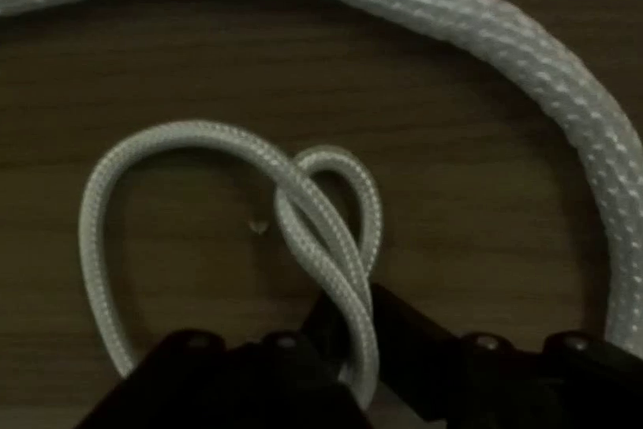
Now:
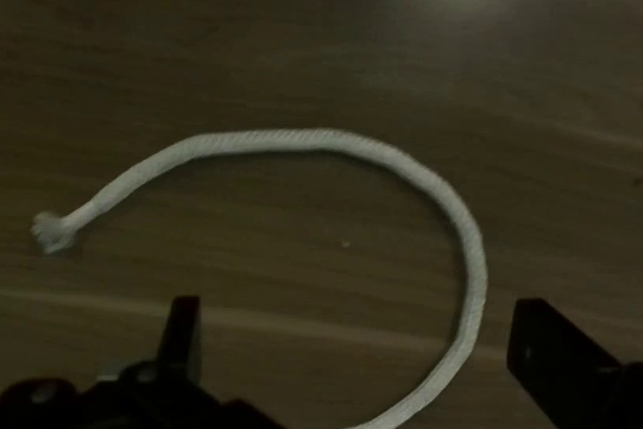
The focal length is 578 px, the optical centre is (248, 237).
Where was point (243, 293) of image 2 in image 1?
[27, 386]
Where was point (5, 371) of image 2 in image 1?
out of view
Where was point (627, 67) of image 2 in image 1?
out of view
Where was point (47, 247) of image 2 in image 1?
out of view
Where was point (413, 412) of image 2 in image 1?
out of view
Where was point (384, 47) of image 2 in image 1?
out of view
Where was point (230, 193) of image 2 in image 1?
out of view
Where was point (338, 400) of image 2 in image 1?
out of view
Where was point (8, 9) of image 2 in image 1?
out of view
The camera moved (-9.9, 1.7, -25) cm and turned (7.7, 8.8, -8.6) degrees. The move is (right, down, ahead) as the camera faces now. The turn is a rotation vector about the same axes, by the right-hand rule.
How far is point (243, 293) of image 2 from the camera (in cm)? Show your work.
Same point in image 1: (27, 386)
Lens distortion: small
Without the rotation = (27, 386) rotated by (-7.7, -8.8, 8.6) degrees = (-124, 441)
Shift in x = -124 - 243 = -367 px
Pixels from centre = -124 - 248 = -372 px
Depth = (focal length × move right - pixels from centre × move ahead) / shift = (578 × (-9.9) - (-372) × (-25)) / (-367) = (-5722.2 - 9300) / (-367) = -15022.2 / (-367) = 40.9 cm
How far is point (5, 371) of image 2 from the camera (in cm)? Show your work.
Same point in image 1: out of view, so can't triangulate
Estimated depth ≈ 40.4 cm
